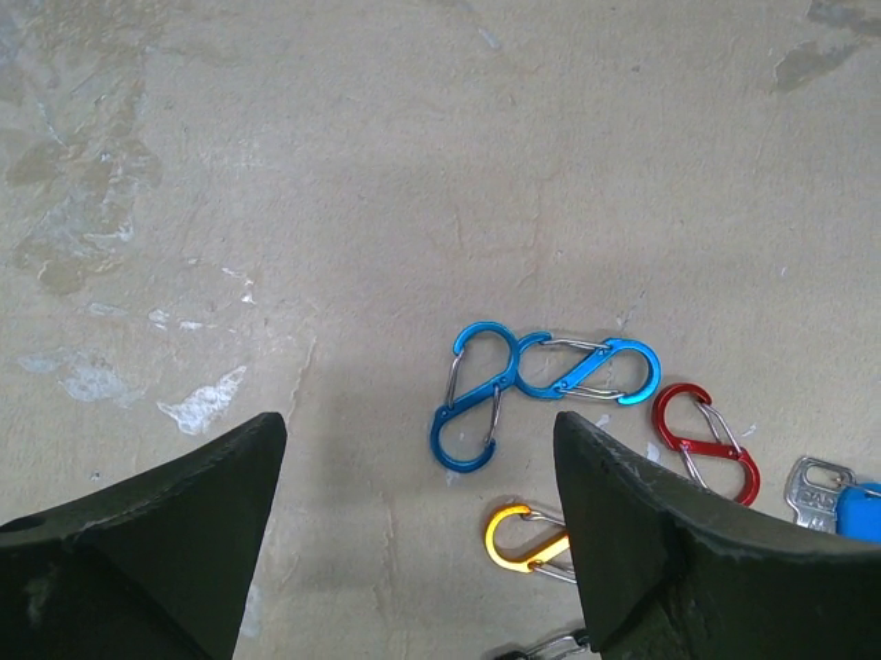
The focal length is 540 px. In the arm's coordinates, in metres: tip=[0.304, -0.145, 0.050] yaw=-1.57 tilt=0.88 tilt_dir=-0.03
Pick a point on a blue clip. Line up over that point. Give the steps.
Blue clip: at (454, 406)
Spot straight below the gripper: (417, 412)
Error right in the image ≈ 0.013 m
Error up in the image ≈ 0.002 m
Image right, in the arm's axes = (cos(yaw), sin(yaw)) = (cos(-1.57), sin(-1.57)) = (0.001, -1.000)
Image up, in the arm's axes = (-sin(yaw), cos(yaw)) = (1.000, 0.001)
Move = error right × image right + error up × image up = 0.013 × (0.001, -1.000) + 0.002 × (1.000, 0.001) = (0.002, -0.013) m
Goal = tip + move = (0.304, -0.145) + (0.002, -0.013) = (0.306, -0.158) m
Length of the move = √(0.002² + (-0.013)²) = 0.013 m
Lined up before moving (within 0.02 m)? 0.013 < 0.02, so yes
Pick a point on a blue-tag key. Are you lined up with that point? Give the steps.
Blue-tag key: at (858, 509)
Spot straight below the gripper: (417, 412)
Error right in the image ≈ 0.157 m
Error up in the image ≈ -0.035 m
Image right, in the arm's axes = (cos(yaw), sin(yaw)) = (cos(-1.57), sin(-1.57)) = (0.001, -1.000)
Image up, in the arm's axes = (-sin(yaw), cos(yaw)) = (1.000, 0.001)
Move = error right × image right + error up × image up = 0.157 × (0.001, -1.000) + (-0.035) × (1.000, 0.001) = (-0.035, -0.157) m
Goal = tip + move = (0.304, -0.145) + (-0.035, -0.157) = (0.269, -0.302) m
Length of the move = √((-0.035)² + (-0.157)²) = 0.161 m
Lined up (within 0.02 m)? 0.161 ≥ 0.02, so no
